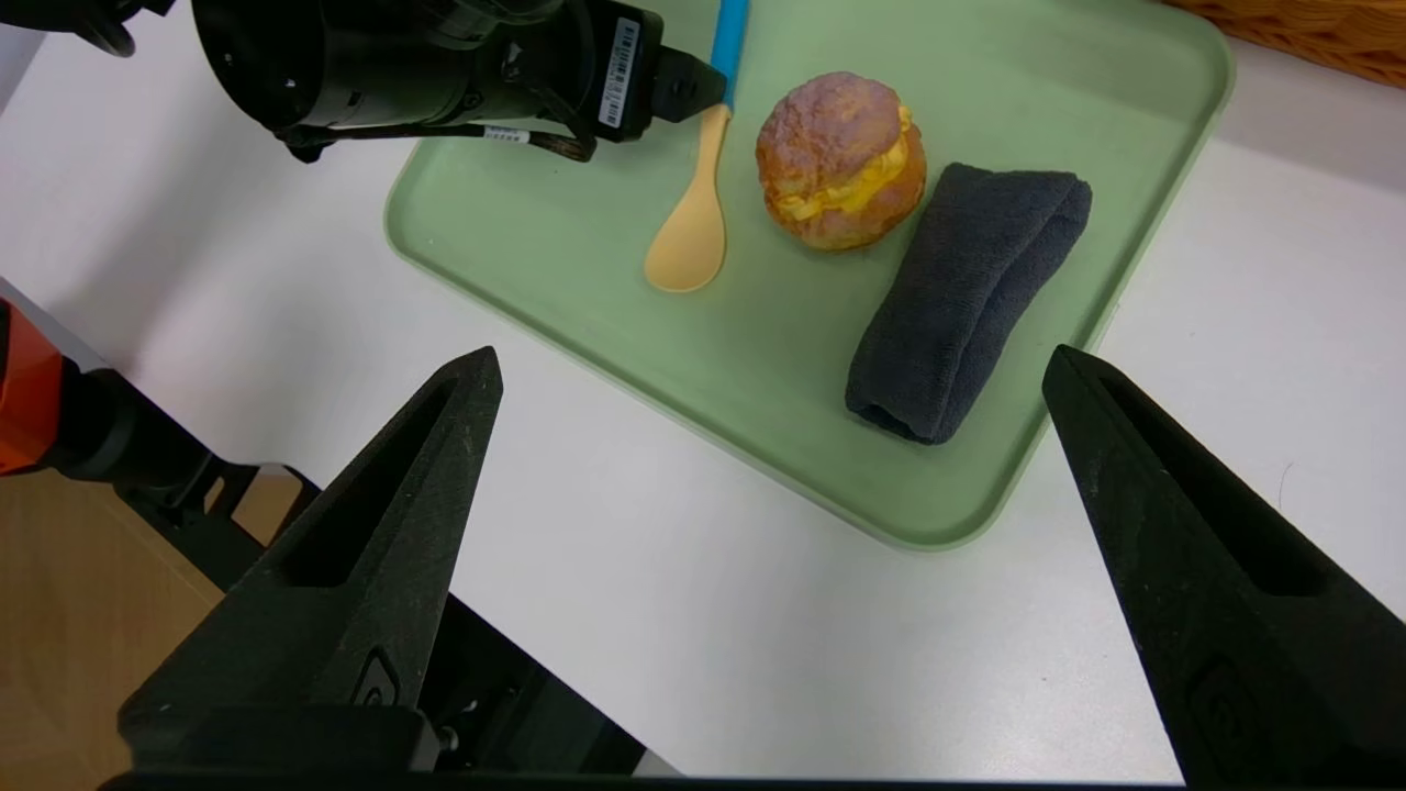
the round pastry, width
A: 7.3 centimeters
B: 25.6 centimeters
C: 13.6 centimeters
Answer: A: 7.3 centimeters
What's the z-distance of the yellow spoon seen at x=685, y=256 from the camera?
A: 81.1 centimeters
B: 119.9 centimeters
C: 37.1 centimeters
D: 54.8 centimeters
Answer: C: 37.1 centimeters
